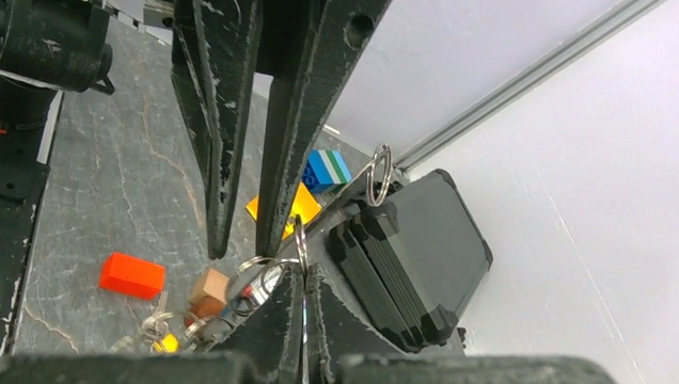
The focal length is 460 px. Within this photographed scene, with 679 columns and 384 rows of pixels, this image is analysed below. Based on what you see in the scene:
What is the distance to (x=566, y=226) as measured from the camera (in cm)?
80.9

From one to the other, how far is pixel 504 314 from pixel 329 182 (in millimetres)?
403

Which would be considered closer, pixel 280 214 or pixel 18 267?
pixel 280 214

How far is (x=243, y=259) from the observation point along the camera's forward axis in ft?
1.79

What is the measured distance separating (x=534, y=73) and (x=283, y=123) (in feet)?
2.90

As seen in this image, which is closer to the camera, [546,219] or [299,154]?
[299,154]

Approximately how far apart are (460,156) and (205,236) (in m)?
0.65

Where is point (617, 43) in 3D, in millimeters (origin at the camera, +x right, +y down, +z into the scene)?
(485, -259, 851)

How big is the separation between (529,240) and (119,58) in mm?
720

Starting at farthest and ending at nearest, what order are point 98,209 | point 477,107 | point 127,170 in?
point 477,107 > point 127,170 > point 98,209

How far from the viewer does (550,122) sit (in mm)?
889

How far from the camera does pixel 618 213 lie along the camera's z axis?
761mm

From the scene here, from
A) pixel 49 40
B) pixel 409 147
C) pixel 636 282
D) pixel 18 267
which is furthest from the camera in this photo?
pixel 409 147

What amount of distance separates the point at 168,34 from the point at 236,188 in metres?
0.61

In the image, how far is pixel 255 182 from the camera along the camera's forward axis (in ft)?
2.09

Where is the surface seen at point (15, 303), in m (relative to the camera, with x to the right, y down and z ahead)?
(-0.254, 0.087, 0.340)

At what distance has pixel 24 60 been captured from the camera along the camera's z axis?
1.076ft

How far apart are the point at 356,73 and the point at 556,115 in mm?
379

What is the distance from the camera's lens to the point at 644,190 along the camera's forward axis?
74.8 centimetres

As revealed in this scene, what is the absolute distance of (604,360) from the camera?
705 mm

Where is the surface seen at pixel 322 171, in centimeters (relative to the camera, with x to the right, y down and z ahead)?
(-2.7, -3.2, 72.2)

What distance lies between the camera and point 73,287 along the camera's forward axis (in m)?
0.38

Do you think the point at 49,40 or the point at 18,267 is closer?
the point at 49,40
